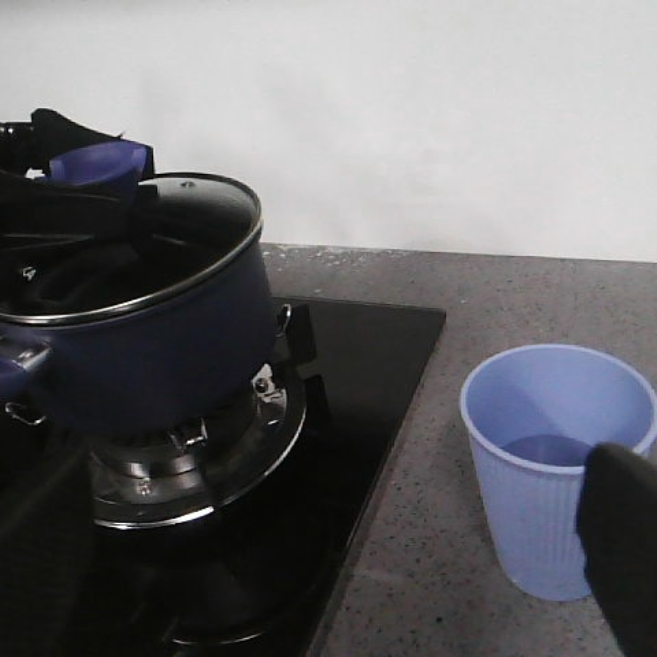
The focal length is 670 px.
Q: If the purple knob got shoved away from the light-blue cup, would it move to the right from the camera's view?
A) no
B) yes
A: A) no
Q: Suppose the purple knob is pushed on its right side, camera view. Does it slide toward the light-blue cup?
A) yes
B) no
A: B) no
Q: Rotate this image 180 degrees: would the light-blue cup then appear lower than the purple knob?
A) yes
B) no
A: B) no
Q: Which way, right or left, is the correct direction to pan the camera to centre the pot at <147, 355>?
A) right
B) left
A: B) left
